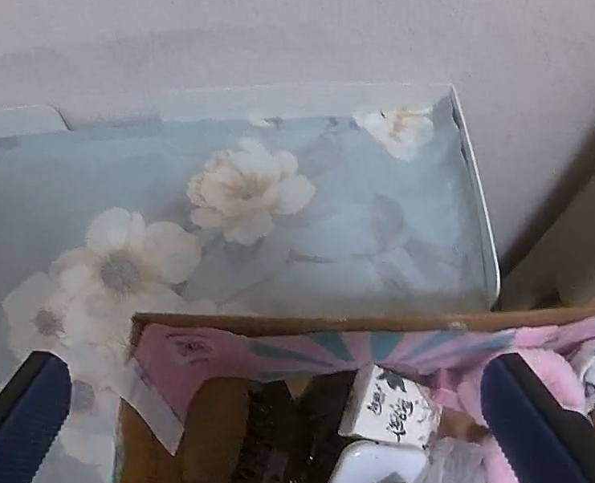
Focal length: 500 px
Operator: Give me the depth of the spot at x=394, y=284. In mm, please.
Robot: 359 millimetres.
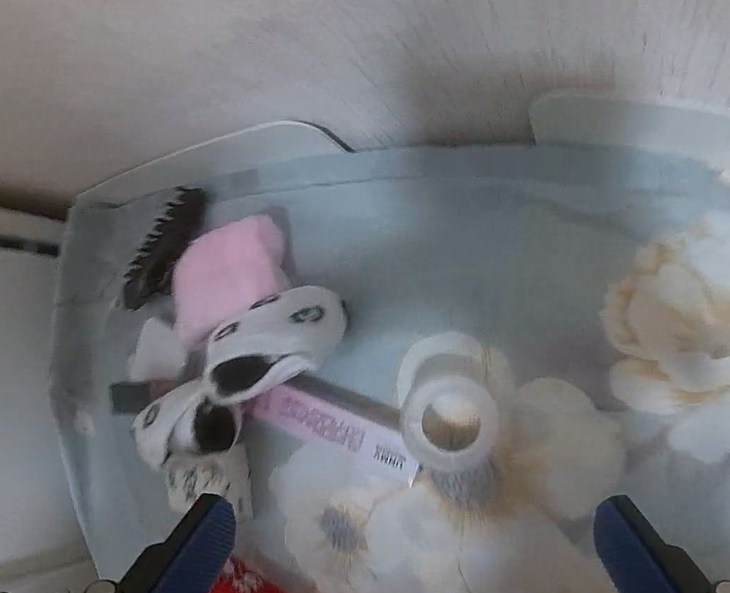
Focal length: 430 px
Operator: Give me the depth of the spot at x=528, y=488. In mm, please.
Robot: 159 millimetres.
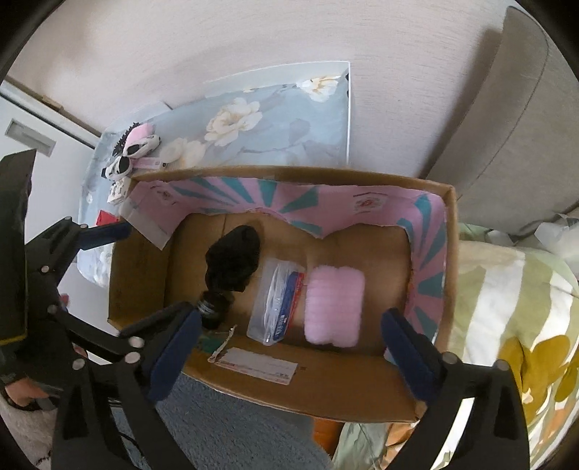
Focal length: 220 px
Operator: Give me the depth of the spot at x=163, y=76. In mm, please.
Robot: 249 millimetres.
